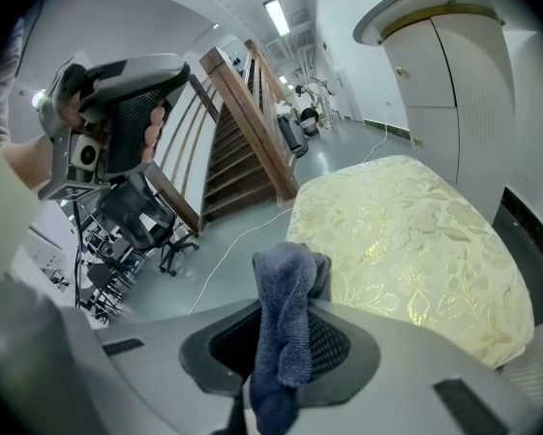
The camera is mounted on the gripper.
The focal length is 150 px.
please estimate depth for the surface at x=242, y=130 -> 99 centimeters.
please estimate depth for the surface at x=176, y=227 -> 157 centimeters.
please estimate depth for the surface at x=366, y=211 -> 16 centimeters.
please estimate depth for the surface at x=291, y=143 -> 213 centimeters.
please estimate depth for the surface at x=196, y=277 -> 110 centimeters.
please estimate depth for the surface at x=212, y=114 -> 270 centimeters.
